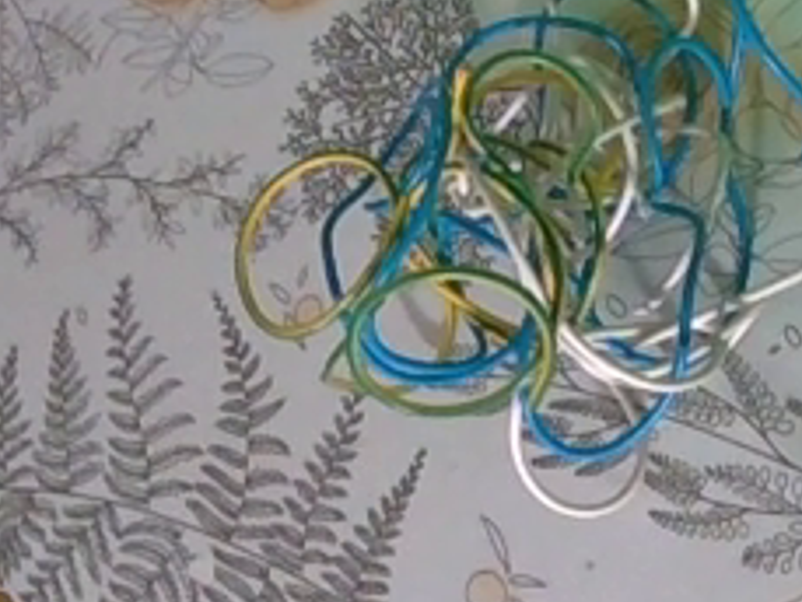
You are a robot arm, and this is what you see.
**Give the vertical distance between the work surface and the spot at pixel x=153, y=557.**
Around 0.0 centimetres.

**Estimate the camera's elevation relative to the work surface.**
Around 23.3 centimetres.

